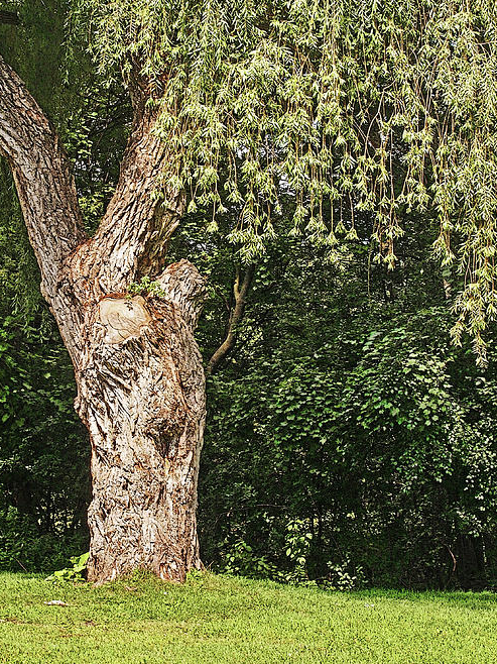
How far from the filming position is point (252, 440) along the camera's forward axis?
1123 cm

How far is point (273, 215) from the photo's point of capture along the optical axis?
12011mm

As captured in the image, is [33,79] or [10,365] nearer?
[33,79]

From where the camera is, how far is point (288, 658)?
5.05 metres

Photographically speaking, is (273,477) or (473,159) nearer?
(473,159)

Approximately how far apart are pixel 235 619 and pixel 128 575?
47.5 inches

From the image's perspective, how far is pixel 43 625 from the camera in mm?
5737

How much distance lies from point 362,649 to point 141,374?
304 cm

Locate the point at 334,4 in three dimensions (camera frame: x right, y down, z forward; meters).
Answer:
(0.67, -2.56, 6.55)

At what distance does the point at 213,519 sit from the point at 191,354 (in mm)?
4023

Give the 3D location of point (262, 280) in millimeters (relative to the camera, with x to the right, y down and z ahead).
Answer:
(204, -758, 12290)

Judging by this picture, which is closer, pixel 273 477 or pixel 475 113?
pixel 475 113

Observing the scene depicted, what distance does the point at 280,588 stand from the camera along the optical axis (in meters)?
8.00

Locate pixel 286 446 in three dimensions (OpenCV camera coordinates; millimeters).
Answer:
(472, 1416, 10513)

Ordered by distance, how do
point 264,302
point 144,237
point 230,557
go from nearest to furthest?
point 144,237 < point 230,557 < point 264,302

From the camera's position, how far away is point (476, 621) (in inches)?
265

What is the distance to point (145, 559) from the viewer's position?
7117 millimetres

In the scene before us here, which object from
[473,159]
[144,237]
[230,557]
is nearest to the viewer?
[473,159]

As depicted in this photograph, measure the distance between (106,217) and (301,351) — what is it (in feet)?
12.8

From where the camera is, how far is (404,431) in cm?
959

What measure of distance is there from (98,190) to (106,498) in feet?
22.0

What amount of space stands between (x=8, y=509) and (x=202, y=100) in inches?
287

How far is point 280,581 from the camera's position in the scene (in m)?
9.43
